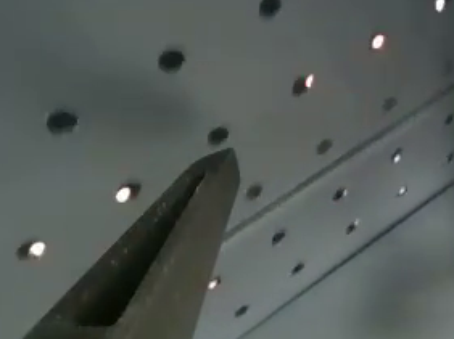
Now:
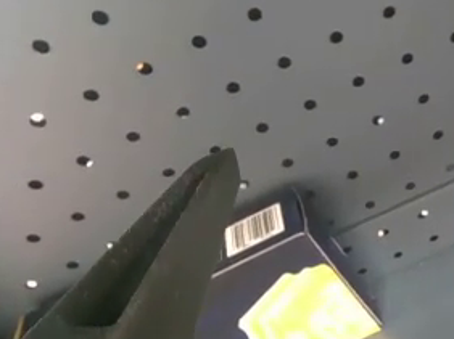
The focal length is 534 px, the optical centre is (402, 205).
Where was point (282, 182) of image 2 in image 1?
out of view
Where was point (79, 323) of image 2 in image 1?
on the gripper
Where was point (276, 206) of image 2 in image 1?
out of view
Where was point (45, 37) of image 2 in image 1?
out of view
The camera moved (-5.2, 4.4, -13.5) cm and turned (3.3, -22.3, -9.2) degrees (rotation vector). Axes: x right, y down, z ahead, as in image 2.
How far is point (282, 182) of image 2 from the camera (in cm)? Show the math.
In image 1: out of view, so can't triangulate
Estimated depth ≈ 23.4 cm
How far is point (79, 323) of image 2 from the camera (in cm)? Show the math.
In image 1: it moves with the camera, so can't triangulate
Estimated depth ≈ 7.7 cm
